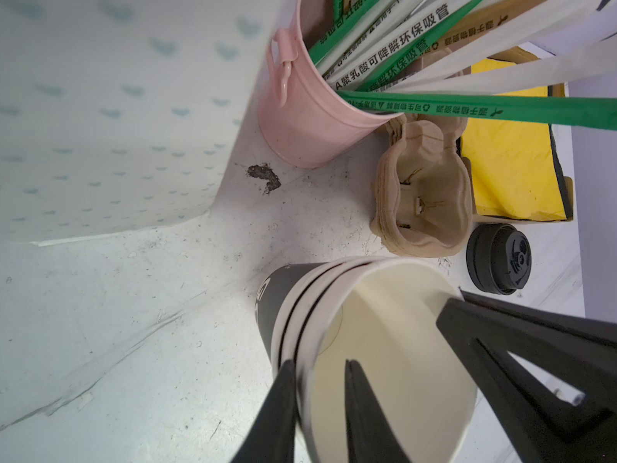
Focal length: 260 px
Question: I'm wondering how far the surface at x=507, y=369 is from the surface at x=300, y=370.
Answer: Approx. 92 millimeters

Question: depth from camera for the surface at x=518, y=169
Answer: Approx. 335 millimeters

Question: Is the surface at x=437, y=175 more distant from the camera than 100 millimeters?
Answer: Yes

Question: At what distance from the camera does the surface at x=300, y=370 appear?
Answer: Approx. 89 millimeters

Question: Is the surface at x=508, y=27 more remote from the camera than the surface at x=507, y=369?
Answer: Yes

